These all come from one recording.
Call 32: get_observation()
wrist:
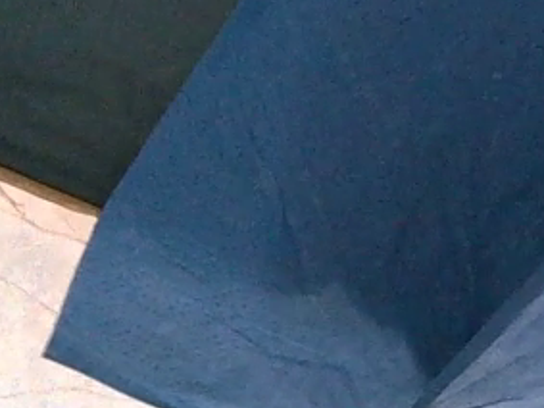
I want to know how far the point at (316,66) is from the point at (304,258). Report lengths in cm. 4.4
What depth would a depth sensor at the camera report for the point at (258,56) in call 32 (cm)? 17.3
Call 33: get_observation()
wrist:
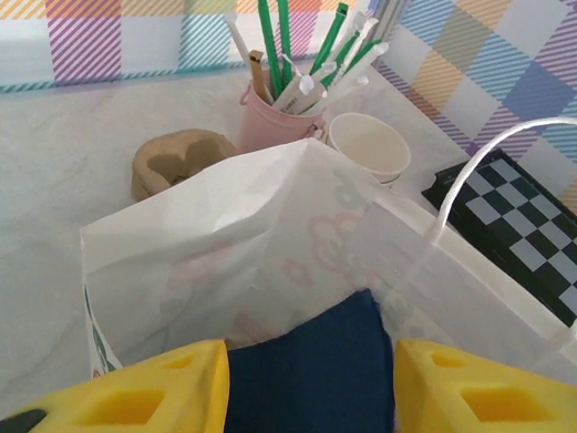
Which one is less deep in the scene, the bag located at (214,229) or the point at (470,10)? bag located at (214,229)
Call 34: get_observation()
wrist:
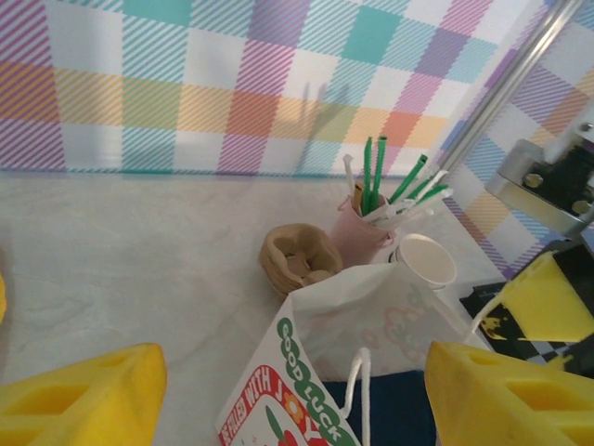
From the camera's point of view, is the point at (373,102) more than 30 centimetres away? yes
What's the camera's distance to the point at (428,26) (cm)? 65.7
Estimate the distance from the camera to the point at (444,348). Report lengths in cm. 8.4
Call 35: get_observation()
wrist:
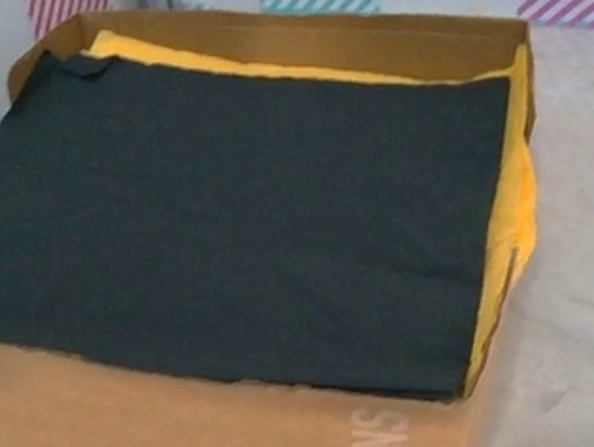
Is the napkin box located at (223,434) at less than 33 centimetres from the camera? yes
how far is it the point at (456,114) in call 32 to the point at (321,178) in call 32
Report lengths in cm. 3.5
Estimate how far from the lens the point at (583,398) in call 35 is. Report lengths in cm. 22.1
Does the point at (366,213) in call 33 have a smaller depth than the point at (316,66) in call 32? no
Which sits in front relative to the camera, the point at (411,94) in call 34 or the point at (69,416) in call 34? point at (69,416) in call 34
